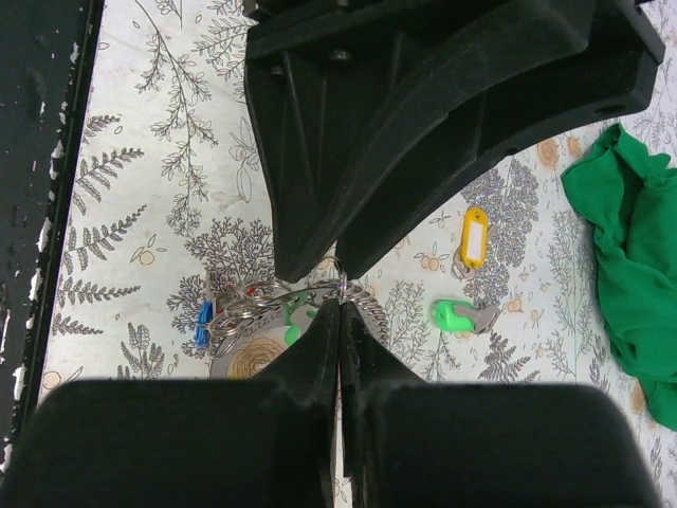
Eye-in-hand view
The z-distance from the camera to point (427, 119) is 0.10 meters.
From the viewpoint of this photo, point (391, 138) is 0.10 meters away.
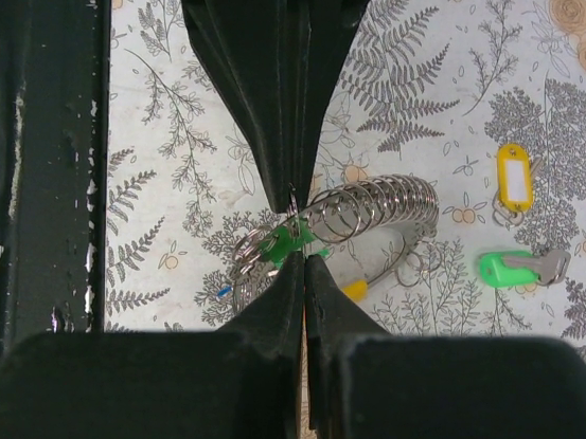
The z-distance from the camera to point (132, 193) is 0.25 meters.
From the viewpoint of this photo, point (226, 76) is 0.15 meters away.
